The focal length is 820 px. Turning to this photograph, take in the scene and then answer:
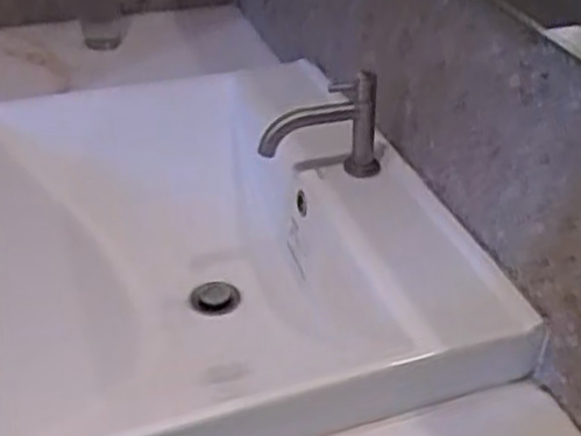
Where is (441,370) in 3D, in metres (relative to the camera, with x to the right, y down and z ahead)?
(0.134, 0.134, 0.715)

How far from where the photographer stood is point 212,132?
973 millimetres

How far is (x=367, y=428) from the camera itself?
71.6 cm

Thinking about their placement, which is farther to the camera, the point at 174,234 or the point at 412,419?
the point at 174,234

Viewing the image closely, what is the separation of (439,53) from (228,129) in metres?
0.271

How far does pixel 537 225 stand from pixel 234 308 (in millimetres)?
414

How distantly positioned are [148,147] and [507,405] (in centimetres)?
51.0

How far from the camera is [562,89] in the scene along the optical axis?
0.648 metres

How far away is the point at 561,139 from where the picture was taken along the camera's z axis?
0.661 m

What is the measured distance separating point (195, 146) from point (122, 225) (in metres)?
0.127

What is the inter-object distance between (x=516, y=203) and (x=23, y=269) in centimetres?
63.9

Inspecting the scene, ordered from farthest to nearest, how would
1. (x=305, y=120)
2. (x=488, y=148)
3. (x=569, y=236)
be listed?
(x=305, y=120)
(x=488, y=148)
(x=569, y=236)

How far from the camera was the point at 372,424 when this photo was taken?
0.718 meters

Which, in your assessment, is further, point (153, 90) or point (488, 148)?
point (153, 90)

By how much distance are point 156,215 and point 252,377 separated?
0.355 m

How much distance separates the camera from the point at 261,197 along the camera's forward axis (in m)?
0.989

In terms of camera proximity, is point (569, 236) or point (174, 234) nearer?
point (569, 236)

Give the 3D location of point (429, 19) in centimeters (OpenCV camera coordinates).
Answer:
(14.3, -20.4, 84.3)

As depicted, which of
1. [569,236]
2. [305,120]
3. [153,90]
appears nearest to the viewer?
[569,236]

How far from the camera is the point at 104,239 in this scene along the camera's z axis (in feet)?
3.247

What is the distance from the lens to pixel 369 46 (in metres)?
0.970

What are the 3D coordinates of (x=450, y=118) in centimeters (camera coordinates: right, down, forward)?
(16.4, -10.2, 83.5)

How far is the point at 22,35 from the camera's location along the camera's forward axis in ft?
4.525
